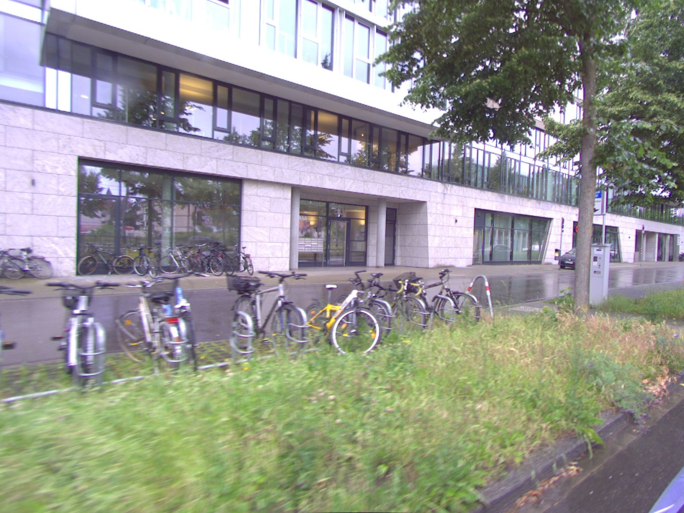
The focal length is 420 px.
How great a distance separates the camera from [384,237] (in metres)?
22.5

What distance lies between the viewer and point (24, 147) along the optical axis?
1271 centimetres

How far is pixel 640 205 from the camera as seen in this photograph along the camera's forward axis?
463 inches

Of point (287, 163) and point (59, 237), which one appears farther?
point (287, 163)

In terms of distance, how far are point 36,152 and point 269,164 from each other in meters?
7.60

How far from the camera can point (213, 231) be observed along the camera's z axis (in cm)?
2225

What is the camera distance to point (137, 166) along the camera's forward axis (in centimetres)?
1493

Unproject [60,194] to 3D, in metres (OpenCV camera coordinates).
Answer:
(-8.51, -1.82, 13.27)

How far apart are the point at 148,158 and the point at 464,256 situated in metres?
18.0

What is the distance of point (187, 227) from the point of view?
2378 cm

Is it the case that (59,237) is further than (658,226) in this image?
No

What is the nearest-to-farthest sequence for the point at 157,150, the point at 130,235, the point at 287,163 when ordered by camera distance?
the point at 157,150, the point at 287,163, the point at 130,235

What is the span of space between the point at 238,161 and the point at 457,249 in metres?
14.1

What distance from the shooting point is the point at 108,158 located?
45.9 feet

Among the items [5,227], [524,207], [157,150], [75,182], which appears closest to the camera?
[5,227]

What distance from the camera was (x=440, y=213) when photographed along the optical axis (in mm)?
23935

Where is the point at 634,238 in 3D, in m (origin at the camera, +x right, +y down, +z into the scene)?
(30.53, -1.79, 42.80)

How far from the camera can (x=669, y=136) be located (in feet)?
41.9

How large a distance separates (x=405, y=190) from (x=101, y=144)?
13.8m

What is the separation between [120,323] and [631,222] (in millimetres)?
49310

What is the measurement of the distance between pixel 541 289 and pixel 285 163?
437 inches

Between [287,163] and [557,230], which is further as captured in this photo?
[557,230]

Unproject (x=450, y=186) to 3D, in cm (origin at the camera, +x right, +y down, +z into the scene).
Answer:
(633, -395, 2441)
